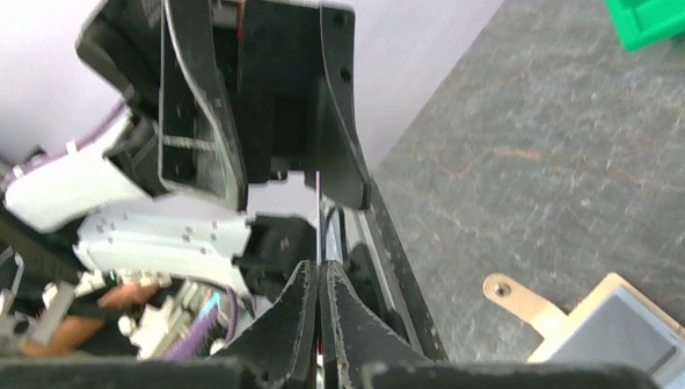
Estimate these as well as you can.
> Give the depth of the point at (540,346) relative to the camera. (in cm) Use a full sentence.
The point at (540,346) is at a depth of 33.4 cm.
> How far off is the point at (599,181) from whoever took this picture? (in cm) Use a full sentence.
The distance between the lens and the point at (599,181) is 37.1 cm.
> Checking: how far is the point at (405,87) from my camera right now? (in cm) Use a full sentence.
The z-distance from the camera to the point at (405,87) is 77.4 cm.
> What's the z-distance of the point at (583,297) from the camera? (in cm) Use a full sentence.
Measured from the camera, the point at (583,297) is 33.0 cm away.
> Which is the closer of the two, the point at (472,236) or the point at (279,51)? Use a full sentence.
In the comparison between the point at (472,236) and the point at (279,51), the closer to the camera is the point at (279,51).
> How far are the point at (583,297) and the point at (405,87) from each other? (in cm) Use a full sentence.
Taking depth into account, the point at (583,297) and the point at (405,87) are 50.3 cm apart.
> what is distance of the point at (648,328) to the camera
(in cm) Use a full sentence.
Looking through the camera, the point at (648,328) is about 27.5 cm away.
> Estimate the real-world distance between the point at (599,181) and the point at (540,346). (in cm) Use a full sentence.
Between the point at (599,181) and the point at (540,346), the distance is 12.9 cm.
